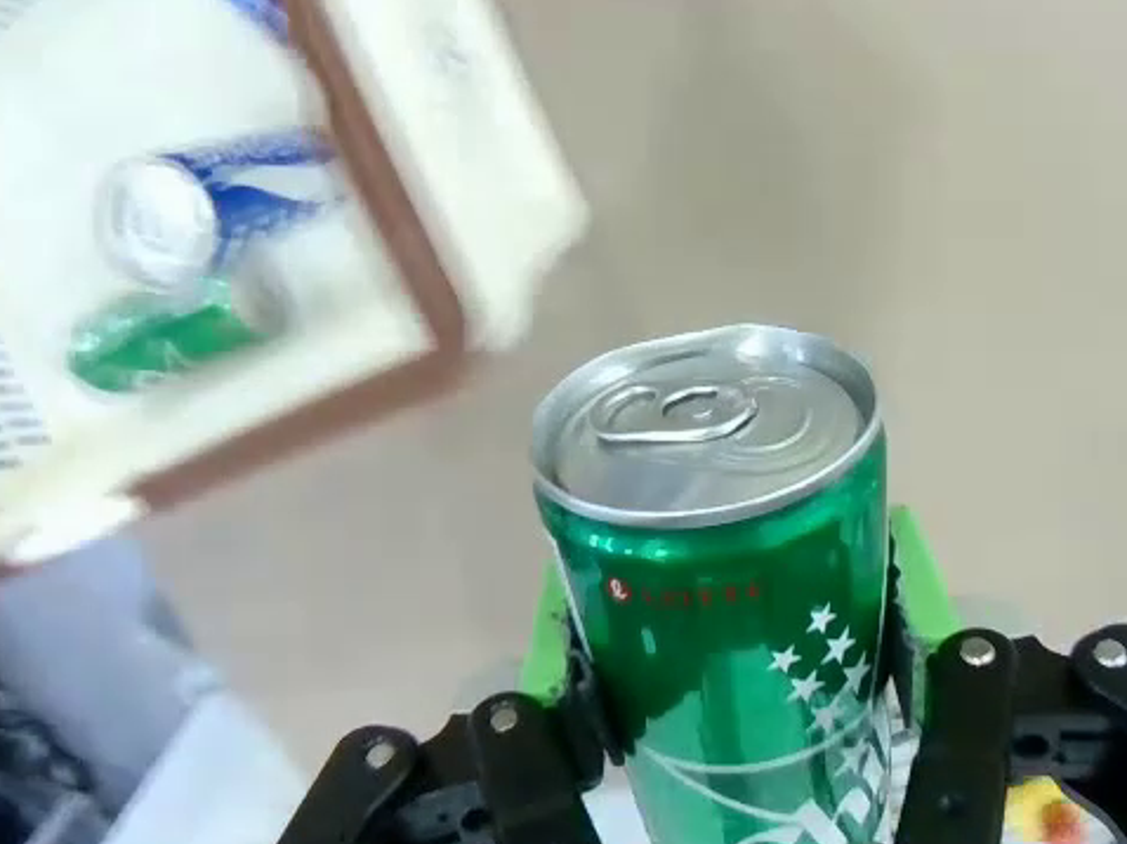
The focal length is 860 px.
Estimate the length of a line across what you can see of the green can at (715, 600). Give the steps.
Actual size ≈ 4.5 cm
Endpoints: (579, 625), (885, 571)
Size in pixels = √((885 − 579)² + (625 − 571)²) = 311 px
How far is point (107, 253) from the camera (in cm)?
41.0
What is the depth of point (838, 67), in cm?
37.6
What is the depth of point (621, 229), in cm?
40.5
